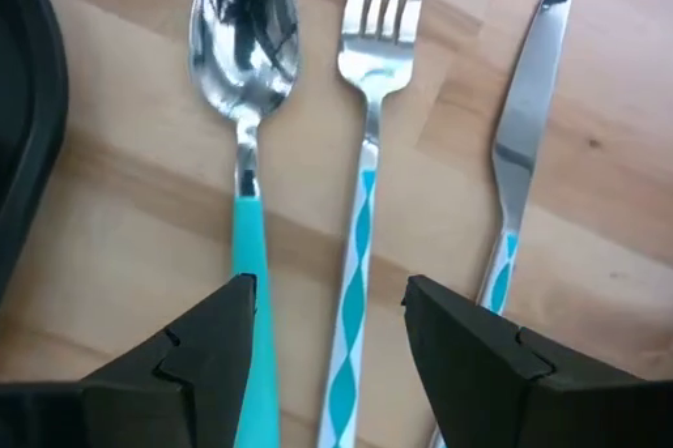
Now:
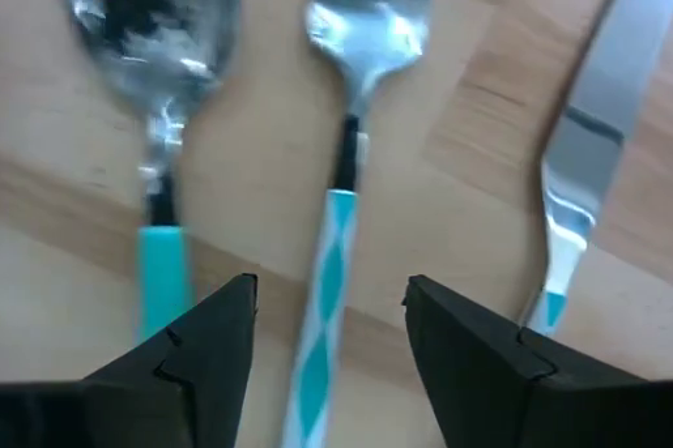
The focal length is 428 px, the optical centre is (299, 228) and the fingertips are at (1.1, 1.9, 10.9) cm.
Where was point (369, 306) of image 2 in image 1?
[388, 253]
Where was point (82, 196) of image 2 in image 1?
[187, 183]
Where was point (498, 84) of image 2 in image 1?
[461, 100]
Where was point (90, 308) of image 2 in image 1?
[189, 267]
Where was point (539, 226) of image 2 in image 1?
[494, 192]
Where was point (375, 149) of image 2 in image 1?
[385, 145]
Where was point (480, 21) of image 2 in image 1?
[447, 59]
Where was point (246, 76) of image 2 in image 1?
[298, 99]
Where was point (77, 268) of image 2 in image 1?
[181, 236]
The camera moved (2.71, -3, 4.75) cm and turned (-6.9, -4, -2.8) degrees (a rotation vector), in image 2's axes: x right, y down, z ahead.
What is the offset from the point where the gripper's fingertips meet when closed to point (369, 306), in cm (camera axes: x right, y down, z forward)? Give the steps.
Same point in image 1: (388, 253)
Lens distortion: small
Corrected for the turn = (388, 253) rotated by (6.9, 4, 2.8) degrees = (420, 207)
Shift in y = 207 − 306 = -99 px
Pixels from centre = 207 − 228 = -21 px
Depth = (focal length × move down − pixels from centre × move ahead) / shift = (428 × (-3) − (-21) × 4.75) / (-99) = (-1284 − (-99.75)) / (-99) = -1184.25 / (-99) = 12.0 cm
Right of the camera = (x − centre x) × depth / focal length = (369 − 299) × 12.0 / 428 = 2.0 cm
Down from the camera = (y − centre y) × depth / focal length = (306 − 228) × 12.0 / 428 = 2.2 cm
Offset = (right, down, depth) − fingertips = (2.0, 2.2, 12.0) − (1.1, 1.9, 10.9) = (0.9, 0.3, 1.1) cm
Would closing now pinch that exact spot? maybe
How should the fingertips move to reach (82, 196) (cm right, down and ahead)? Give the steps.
Same point in image 1: (187, 183)
Lens distortion: small
Corrected for the turn = (187, 183) rotated by (6.9, 4, 2.8) degrees = (220, 126)
Shift in x = 220 − 82 = 138 px
Pixels from centre = 220 − 299 = -79 px
Depth = (focal length × move right − pixels from centre × move ahead) / shift = (428 × 2.71 − (-79) × 4.75) / 138 = (1159.88 − (-375.25)) / 138 = 1535.13 / 138 = 11.1 cm
Right of the camera = (x − centre x) × depth / focal length = (82 − 299) × 11.1 / 428 = -5.6 cm
Down from the camera = (y − centre y) × depth / focal length = (196 − 228) × 11.1 / 428 = -0.8 cm
Offset = (right, down, depth) − fingertips = (-5.6, -0.8, 11.1) − (1.1, 1.9, 10.9) = (-6.7, -2.7, 0.2) cm
Would closing now pinch that exact spot? no
